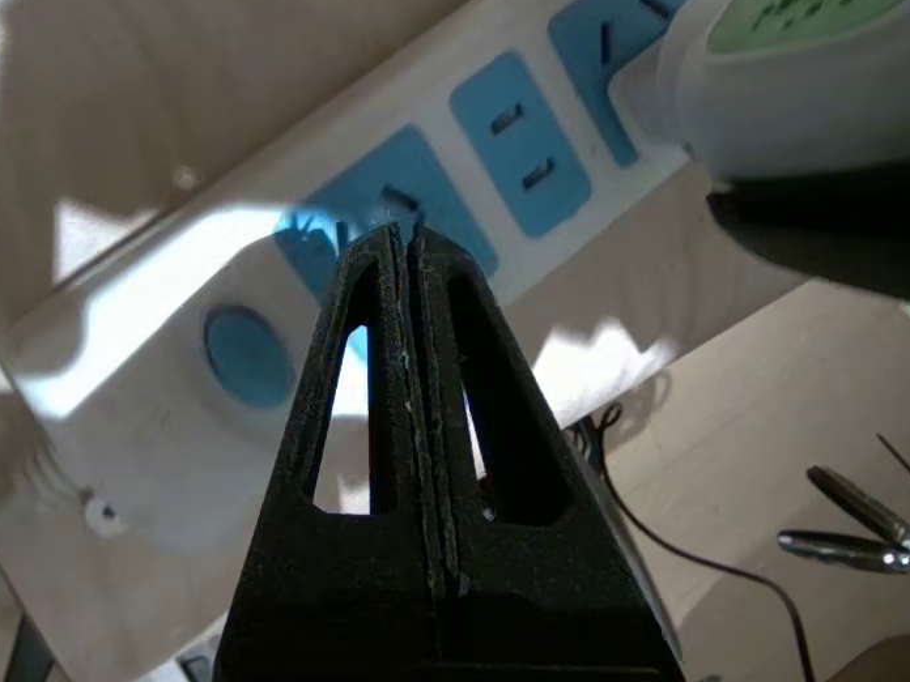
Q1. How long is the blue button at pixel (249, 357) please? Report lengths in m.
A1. 0.021 m

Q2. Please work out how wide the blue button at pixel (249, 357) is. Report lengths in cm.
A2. 1.4 cm

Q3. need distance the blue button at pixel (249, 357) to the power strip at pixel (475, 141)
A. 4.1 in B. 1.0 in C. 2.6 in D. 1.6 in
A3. C.

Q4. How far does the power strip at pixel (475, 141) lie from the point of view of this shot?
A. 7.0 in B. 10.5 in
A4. A.

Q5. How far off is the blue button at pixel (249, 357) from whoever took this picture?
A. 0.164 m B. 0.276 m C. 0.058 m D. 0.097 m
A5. A.

